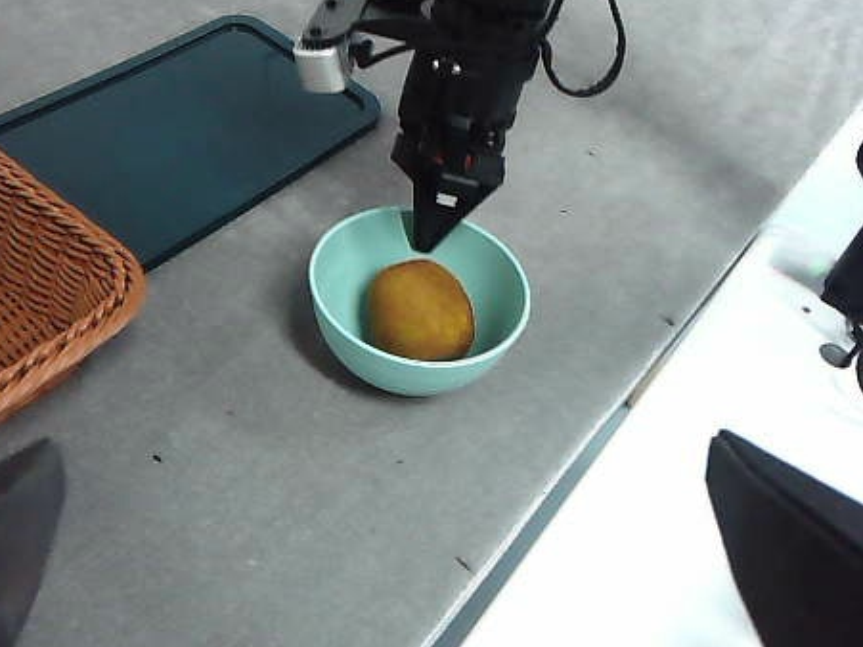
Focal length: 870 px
In this picture, the flat dark teal rectangular plate located at (182, 123) is positioned, with respect to the brownish-orange fruit, to the left.
Along the image's vertical axis, the flat dark teal rectangular plate located at (182, 123) is displaced from the brownish-orange fruit in this direction: up.
